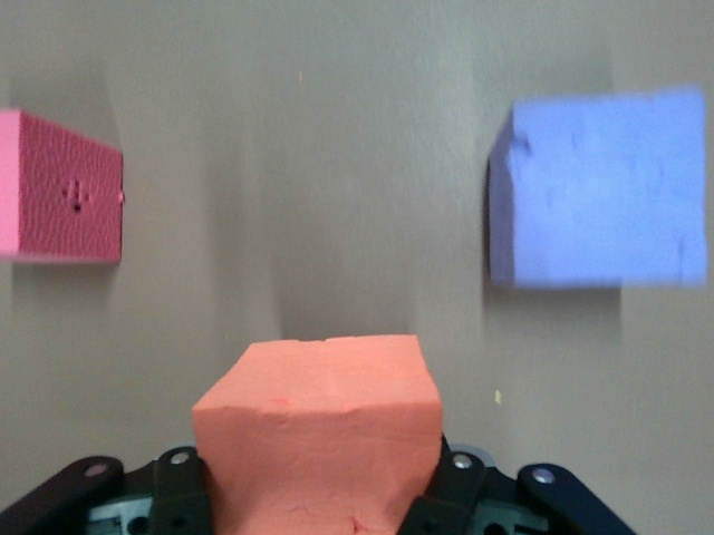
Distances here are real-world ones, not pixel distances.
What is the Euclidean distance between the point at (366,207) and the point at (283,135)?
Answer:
5.7 cm.
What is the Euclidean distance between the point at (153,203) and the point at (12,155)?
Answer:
6.3 cm.
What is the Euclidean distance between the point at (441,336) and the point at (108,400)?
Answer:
18.0 cm.
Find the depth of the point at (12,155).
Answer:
17.6 cm.
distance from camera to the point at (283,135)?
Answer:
21.9 cm.
